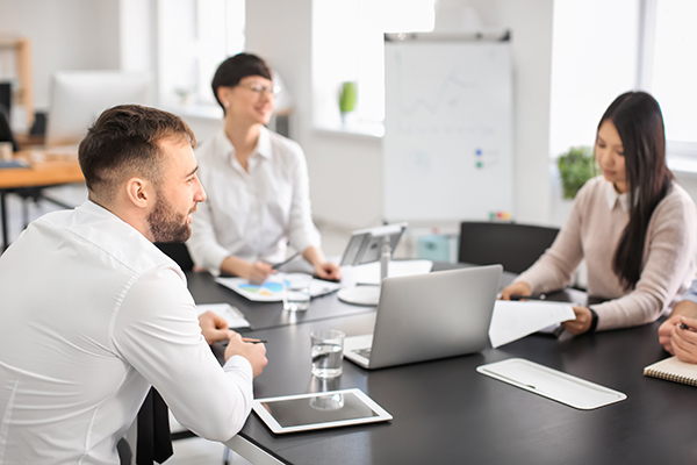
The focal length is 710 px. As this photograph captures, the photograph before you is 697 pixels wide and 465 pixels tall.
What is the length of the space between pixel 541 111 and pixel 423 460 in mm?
3399

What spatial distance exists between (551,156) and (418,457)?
348cm

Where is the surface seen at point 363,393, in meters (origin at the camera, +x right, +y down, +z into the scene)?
(0.03, 0.31, 1.38)

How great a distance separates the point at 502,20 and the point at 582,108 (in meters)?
0.73

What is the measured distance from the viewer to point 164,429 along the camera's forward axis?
4.76 ft

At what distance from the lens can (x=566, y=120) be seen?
4.35 m

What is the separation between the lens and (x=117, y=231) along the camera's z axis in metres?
1.18

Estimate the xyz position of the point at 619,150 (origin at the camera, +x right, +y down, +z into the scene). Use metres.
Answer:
(0.77, -0.23, 2.01)

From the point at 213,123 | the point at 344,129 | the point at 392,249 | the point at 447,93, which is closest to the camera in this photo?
the point at 392,249

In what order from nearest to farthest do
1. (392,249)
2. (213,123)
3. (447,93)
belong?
(392,249), (447,93), (213,123)

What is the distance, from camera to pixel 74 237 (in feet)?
3.83

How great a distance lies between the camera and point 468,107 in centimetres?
383

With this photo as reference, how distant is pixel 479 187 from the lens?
12.7ft

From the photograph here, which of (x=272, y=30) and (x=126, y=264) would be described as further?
(x=272, y=30)

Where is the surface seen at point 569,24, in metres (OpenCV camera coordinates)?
(1.30, -1.22, 4.15)

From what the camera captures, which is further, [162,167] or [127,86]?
[127,86]

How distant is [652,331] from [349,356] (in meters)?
0.82

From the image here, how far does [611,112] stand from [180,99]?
7639 mm

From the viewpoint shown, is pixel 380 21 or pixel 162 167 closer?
pixel 162 167

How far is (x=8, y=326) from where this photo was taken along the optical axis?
1.15 metres

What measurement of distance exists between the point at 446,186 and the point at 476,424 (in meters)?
2.69

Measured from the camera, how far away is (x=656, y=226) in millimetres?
1962

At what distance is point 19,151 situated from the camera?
210 inches
